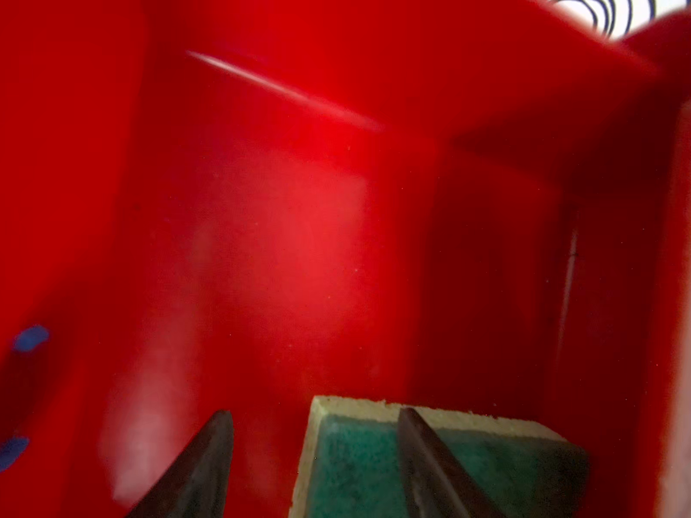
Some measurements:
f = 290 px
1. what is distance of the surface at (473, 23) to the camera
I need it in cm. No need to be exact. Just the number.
8
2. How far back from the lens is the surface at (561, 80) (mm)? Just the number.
88
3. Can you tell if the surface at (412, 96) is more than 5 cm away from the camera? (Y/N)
Y
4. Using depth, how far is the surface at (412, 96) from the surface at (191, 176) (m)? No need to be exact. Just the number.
0.08
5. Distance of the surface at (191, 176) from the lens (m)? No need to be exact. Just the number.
0.09
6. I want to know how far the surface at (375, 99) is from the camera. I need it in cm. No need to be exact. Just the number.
11
